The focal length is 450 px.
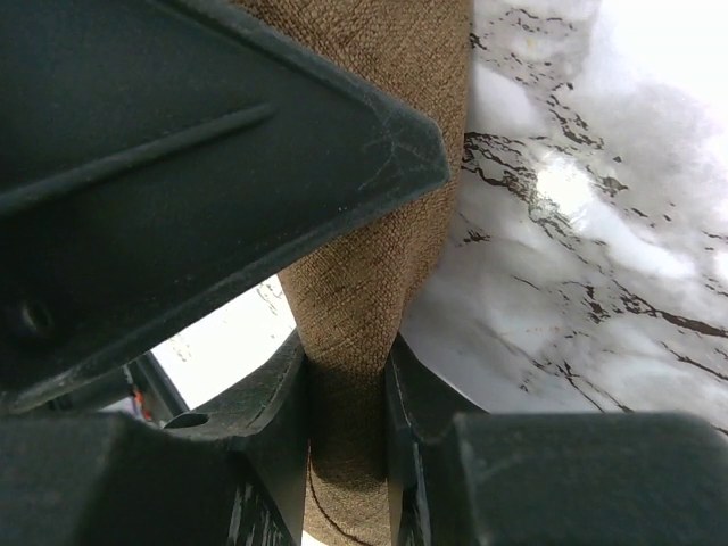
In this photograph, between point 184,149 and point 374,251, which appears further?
point 374,251

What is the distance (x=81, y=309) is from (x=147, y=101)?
30mm

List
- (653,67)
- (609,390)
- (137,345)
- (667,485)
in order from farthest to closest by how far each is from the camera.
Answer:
(609,390) → (653,67) → (137,345) → (667,485)

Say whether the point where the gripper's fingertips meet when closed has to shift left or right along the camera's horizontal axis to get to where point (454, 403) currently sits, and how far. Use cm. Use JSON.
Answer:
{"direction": "right", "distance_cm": 2.2}

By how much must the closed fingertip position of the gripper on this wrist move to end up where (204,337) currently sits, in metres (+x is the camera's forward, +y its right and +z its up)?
(0.139, -0.099, -0.020)

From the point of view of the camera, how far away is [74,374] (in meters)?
0.057

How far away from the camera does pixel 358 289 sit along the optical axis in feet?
0.343

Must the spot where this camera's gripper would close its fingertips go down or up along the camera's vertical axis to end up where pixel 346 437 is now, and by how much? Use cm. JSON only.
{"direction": "down", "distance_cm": 2.3}

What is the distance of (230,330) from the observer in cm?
25.5

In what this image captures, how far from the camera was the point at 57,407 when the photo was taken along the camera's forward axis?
38.3 centimetres

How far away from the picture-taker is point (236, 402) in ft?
0.274

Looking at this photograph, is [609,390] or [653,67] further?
[609,390]

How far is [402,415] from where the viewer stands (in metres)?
0.076

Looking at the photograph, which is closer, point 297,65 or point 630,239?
point 297,65

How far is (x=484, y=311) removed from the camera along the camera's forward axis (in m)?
0.125

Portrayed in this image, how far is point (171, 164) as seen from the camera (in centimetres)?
6.3

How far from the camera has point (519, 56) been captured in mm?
97

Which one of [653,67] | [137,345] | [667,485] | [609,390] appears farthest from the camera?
[609,390]

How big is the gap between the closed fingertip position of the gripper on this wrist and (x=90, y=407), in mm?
373

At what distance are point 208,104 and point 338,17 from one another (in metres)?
0.044

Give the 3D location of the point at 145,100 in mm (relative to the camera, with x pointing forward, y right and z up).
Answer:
(60, -30, 24)

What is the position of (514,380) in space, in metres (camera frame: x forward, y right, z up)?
(0.125, 0.041, -0.030)

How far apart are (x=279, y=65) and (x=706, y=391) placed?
103 millimetres

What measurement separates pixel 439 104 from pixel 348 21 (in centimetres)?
2.7

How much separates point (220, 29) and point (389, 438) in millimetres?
80

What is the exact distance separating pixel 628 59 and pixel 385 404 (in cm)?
8.9

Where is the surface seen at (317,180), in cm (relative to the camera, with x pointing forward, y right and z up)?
(7.2, -0.8, 1.5)
